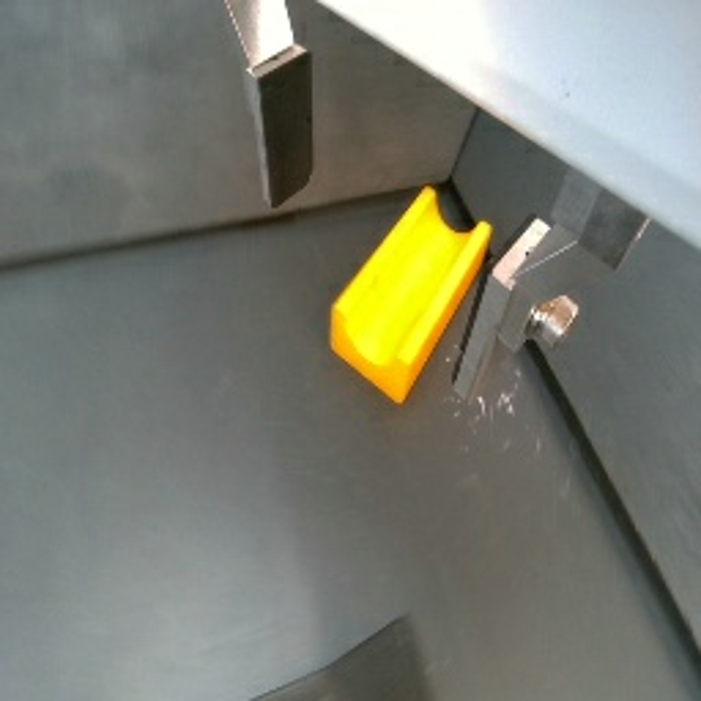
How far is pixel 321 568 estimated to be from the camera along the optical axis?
191 millimetres

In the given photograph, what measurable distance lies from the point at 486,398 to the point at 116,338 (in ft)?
0.689

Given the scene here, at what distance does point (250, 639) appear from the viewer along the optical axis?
0.579 feet

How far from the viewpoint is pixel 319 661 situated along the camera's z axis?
17.4 centimetres

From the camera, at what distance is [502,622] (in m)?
0.184

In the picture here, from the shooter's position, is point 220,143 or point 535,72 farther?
point 220,143

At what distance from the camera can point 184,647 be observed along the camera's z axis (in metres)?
0.174

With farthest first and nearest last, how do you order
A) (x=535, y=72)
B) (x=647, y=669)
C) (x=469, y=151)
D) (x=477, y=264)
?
(x=469, y=151), (x=477, y=264), (x=647, y=669), (x=535, y=72)

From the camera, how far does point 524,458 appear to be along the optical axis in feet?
0.725

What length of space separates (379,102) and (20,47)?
0.213 meters

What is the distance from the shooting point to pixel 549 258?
0.320 ft

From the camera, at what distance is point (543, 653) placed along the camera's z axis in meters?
0.179

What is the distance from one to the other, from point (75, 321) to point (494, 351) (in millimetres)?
235

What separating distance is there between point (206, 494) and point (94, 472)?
56 millimetres

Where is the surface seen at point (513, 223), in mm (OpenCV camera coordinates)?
(108, -62, 269)

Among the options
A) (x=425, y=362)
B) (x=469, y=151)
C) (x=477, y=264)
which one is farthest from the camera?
(x=469, y=151)

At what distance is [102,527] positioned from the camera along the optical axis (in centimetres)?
19.5

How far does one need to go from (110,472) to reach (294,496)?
90 millimetres

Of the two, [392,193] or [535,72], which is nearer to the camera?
[535,72]

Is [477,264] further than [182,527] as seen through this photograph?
Yes

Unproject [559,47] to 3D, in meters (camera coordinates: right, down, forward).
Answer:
(0.033, -0.034, 0.064)

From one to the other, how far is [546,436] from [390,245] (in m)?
0.116

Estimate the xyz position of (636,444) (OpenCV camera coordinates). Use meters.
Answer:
(0.140, 0.033, 0.202)
